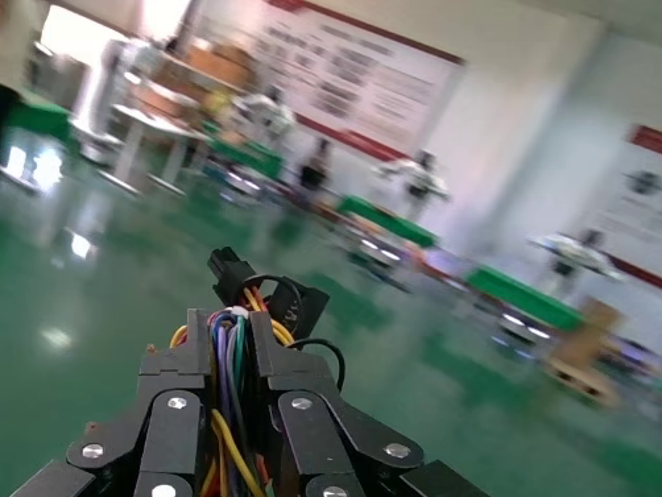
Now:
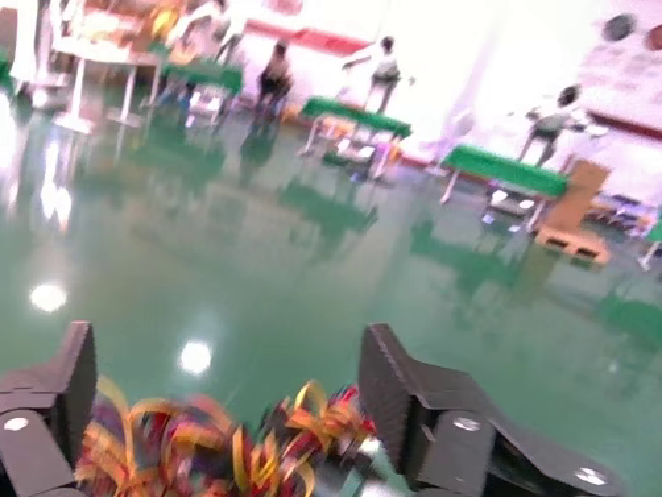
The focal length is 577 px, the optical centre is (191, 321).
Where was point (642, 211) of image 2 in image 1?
[656, 362]
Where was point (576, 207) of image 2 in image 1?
[589, 345]
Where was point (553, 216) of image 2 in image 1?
[564, 350]
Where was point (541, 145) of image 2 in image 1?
[556, 279]
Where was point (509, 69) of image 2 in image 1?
[538, 202]
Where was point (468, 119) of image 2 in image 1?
[492, 242]
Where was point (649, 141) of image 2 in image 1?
out of view
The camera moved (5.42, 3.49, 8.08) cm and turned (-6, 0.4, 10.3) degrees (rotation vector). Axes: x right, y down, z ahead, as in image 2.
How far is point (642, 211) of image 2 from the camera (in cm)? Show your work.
Same point in image 1: (656, 362)
Lens distortion: too large to triangulate
Estimated depth ≈ 501.7 cm
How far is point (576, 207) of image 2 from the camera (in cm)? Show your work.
Same point in image 1: (589, 345)
Lens distortion: small
Corrected for the turn = (589, 345) rotated by (6, -0.4, -10.3) degrees = (579, 213)
Disparity in y = 213 - 207 = 6 px, too small to triangulate
Estimated depth ≈ 455.2 cm
